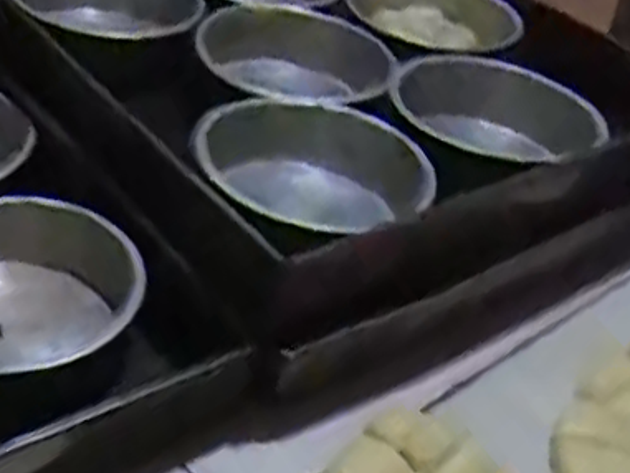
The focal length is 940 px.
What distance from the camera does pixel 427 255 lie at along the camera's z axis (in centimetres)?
58.7

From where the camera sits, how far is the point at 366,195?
27.11 inches

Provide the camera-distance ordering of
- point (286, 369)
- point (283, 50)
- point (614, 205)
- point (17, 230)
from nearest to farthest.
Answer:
point (286, 369) → point (17, 230) → point (614, 205) → point (283, 50)

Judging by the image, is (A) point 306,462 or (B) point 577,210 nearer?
(A) point 306,462

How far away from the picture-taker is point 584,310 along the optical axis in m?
0.72

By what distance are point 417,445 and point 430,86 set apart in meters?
0.42

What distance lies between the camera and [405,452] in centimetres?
55.6

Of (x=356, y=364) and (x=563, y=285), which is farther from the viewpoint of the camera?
(x=563, y=285)

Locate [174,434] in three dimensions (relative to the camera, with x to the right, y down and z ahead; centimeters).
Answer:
(-7.9, 11.1, 52.2)

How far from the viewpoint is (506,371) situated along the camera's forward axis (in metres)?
0.66

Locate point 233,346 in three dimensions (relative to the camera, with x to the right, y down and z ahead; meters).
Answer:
(-0.046, 0.062, 0.528)

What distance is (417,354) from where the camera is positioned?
25.37 inches

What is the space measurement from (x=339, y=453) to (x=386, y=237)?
0.436 feet

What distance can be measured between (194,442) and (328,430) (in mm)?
89

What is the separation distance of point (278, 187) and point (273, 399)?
0.582 feet

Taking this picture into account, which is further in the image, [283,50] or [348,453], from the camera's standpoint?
[283,50]

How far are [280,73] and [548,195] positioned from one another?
28.3 centimetres

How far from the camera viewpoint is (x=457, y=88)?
88.4cm

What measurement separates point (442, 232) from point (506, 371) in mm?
128

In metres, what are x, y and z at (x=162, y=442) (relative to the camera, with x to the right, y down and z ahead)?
(-0.085, 0.115, 0.520)

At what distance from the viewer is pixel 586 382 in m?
0.64

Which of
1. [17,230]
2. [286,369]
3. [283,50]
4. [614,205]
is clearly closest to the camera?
[286,369]

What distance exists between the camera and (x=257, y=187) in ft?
2.19
